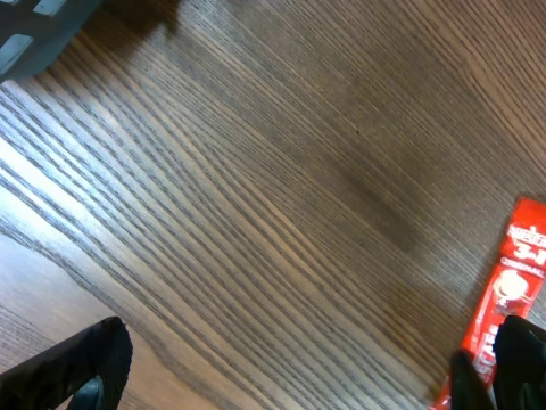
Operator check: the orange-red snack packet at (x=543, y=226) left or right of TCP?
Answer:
right
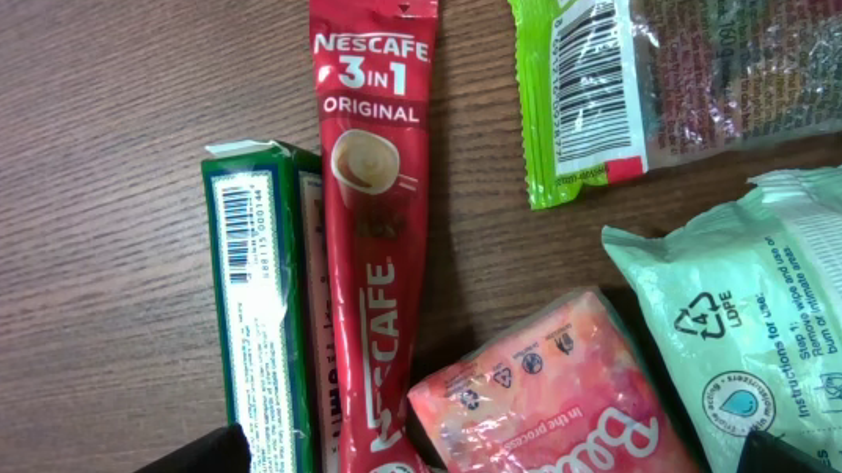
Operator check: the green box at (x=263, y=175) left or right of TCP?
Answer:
left
